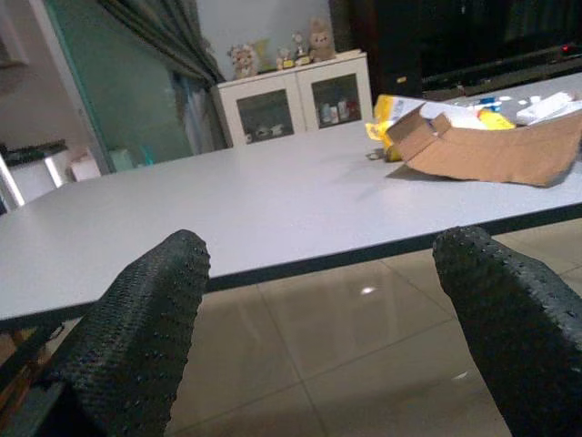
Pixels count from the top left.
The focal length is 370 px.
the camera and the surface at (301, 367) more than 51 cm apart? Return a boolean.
true
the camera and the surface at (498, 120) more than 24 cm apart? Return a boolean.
true
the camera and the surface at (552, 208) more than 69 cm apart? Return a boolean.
false
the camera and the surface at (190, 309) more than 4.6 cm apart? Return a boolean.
true
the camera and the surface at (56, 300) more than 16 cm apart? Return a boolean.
true
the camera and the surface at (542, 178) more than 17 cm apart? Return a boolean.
true
